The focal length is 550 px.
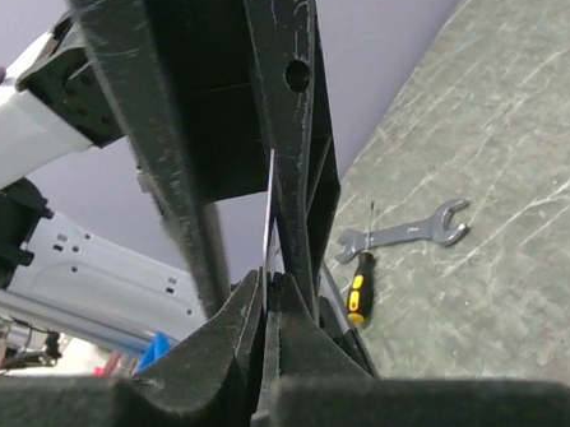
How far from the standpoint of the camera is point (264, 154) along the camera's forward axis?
210 mm

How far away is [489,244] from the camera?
1.612 feet

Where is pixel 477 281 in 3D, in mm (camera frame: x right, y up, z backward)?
(169, -59, -484)

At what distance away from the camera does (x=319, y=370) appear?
0.08 m

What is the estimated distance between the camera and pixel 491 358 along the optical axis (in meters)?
0.44

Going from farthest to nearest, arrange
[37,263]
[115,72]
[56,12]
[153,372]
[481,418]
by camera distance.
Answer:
[56,12] → [37,263] → [115,72] → [153,372] → [481,418]

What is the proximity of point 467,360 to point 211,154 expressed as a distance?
337 millimetres

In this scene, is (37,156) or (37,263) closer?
(37,156)

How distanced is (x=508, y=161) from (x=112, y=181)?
0.53 meters

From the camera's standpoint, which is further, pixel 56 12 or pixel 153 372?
pixel 56 12

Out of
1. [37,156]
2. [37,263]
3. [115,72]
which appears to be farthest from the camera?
[37,263]

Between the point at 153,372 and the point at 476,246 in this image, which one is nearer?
the point at 153,372

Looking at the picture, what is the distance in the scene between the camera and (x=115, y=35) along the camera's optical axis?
6.35 inches

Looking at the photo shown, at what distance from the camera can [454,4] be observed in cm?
76.9

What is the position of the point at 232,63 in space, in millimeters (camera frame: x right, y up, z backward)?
(-18, 51, -187)

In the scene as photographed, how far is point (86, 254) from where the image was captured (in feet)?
1.60

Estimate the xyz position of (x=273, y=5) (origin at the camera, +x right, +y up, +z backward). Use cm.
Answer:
(-0.3, 6.0, -16.0)

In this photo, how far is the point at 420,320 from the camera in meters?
0.53

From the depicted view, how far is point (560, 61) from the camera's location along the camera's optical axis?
1.668 feet

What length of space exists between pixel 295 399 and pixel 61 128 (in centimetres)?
32.0

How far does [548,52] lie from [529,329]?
27.7 centimetres

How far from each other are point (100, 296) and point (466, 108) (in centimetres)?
42.9

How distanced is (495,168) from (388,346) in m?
0.20
